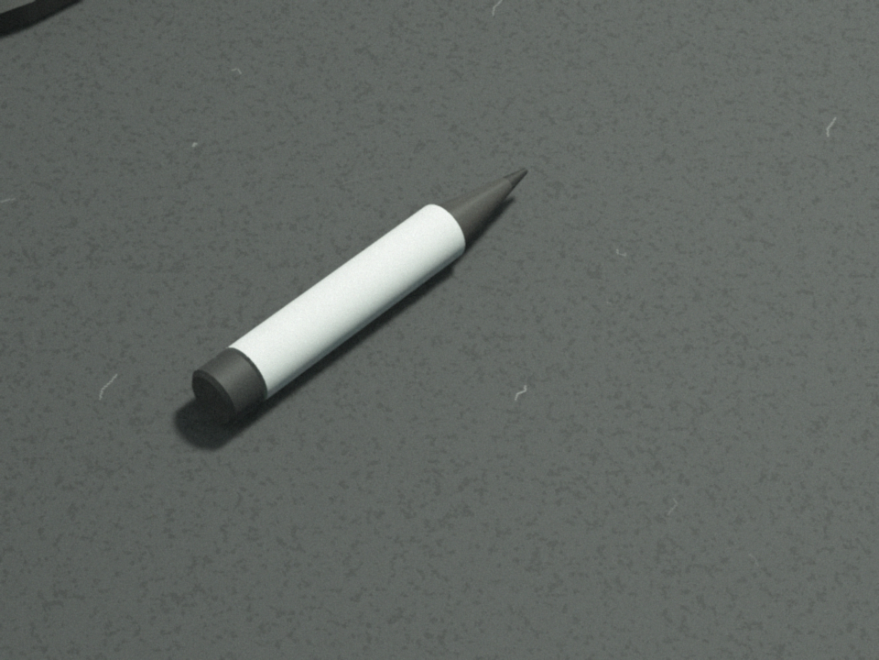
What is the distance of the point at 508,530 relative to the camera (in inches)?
15.93

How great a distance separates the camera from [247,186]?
0.460 meters

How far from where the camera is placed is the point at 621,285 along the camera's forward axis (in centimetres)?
45.0

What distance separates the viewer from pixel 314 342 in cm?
41.8

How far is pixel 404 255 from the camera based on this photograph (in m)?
0.433

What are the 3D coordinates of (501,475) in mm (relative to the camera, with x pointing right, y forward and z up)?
(13, 413, -30)

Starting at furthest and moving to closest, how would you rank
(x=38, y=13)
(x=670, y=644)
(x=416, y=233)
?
(x=38, y=13), (x=416, y=233), (x=670, y=644)

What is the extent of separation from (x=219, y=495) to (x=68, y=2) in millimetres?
151

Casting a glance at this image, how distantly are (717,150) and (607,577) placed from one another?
12.7cm

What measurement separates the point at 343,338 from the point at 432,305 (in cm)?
2.6

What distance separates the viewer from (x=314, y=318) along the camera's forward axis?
41.9 cm

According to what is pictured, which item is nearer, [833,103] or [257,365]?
[257,365]

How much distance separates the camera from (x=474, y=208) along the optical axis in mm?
447

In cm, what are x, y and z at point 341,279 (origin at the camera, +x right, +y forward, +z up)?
(-2.1, 42.6, 1.1)

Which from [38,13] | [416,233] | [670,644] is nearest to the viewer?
[670,644]

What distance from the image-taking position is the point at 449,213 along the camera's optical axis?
0.443 m

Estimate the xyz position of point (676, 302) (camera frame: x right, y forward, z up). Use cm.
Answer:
(5.3, 44.8, 0.6)

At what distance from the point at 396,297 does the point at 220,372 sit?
0.046 meters

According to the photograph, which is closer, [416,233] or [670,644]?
[670,644]

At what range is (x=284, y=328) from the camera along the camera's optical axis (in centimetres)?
41.6

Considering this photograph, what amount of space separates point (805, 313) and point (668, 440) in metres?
0.051
